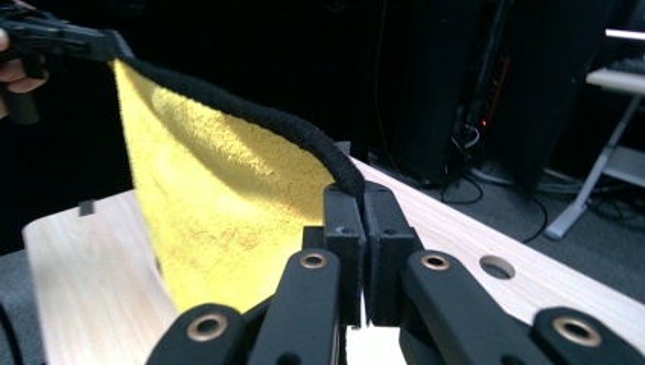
Compare the depth of the spot at column 350, row 244 and the spot at column 387, row 116; which is closer to the camera?
A. the spot at column 387, row 116
B. the spot at column 350, row 244
B.
Is the spot at column 437, row 210 nearer the camera than the spot at column 482, row 60, or is it the reverse?
A. the spot at column 482, row 60
B. the spot at column 437, row 210
B.
Depth estimate for the spot at column 38, row 134, please.
A. 329 mm
B. 1087 mm
C. 598 mm
B.
